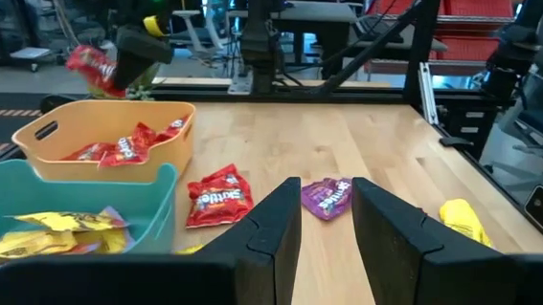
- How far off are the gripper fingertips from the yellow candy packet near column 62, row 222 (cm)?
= 30.1
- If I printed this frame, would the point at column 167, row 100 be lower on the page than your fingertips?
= no
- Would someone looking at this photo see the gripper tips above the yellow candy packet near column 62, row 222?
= yes
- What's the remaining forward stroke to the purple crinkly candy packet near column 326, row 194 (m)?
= 0.274
